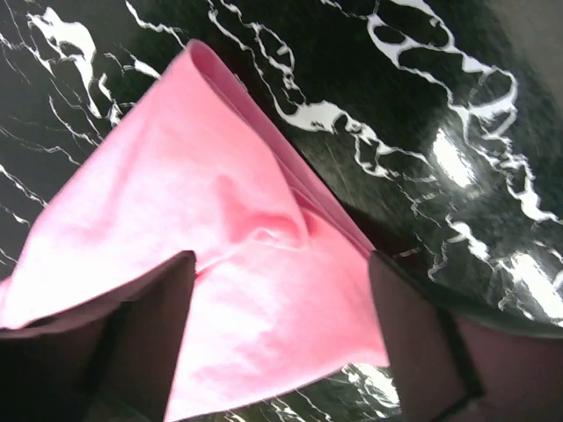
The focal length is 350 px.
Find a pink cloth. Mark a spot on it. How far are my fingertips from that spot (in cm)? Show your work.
Where the fingertips would meet: pixel (280, 259), depth ≈ 14.9 cm
Pink cloth: pixel (196, 173), depth ≈ 20.3 cm
Forward = object depth − fingertip depth = 20.3 − 14.9 = 5.4 cm
Right of the fingertips ≈ -5.0 cm
Down from the fingertips ≈ -4.4 cm
Straight-line distance = √(forward² + right² + down²) = √(5.4² + (-5.0)² + (-4.4)²) = 8.6 cm
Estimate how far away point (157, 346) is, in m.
0.11
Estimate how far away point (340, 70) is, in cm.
15.8
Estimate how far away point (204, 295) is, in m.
0.25
